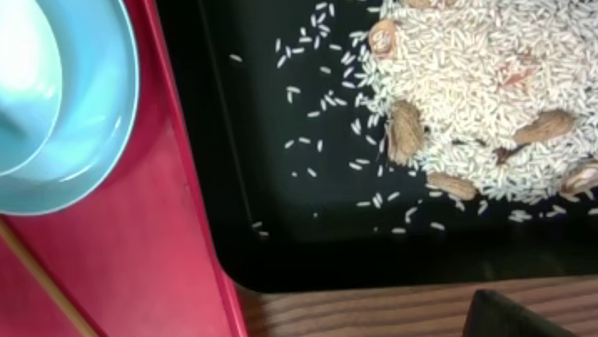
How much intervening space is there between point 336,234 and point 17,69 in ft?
0.71

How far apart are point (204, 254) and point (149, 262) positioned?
3.8cm

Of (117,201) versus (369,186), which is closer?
(369,186)

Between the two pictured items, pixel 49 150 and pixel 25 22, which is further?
pixel 49 150

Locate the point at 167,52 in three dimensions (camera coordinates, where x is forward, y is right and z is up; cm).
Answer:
(26.4, -6.6, 5.9)

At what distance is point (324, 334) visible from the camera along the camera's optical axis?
0.34 m

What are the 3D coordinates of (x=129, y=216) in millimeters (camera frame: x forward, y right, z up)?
(329, -105, -30)

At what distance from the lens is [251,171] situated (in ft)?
1.02

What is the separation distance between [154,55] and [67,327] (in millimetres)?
202

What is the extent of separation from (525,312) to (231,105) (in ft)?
0.75

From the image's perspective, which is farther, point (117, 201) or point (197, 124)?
point (117, 201)

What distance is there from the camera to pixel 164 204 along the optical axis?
0.32 metres

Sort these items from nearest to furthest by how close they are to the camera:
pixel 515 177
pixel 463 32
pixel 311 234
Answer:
pixel 463 32
pixel 515 177
pixel 311 234

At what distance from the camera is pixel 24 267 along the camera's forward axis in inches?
13.91

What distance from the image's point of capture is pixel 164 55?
0.28m

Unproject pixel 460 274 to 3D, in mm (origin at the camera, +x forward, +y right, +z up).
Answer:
(278, 74, -49)

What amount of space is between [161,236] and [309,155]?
0.349ft

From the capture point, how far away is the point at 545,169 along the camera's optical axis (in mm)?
285

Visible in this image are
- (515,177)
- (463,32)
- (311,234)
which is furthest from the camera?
(311,234)

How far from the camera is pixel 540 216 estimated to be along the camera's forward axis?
29.4 centimetres

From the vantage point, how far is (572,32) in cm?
26.4

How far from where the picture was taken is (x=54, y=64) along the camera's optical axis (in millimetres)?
301
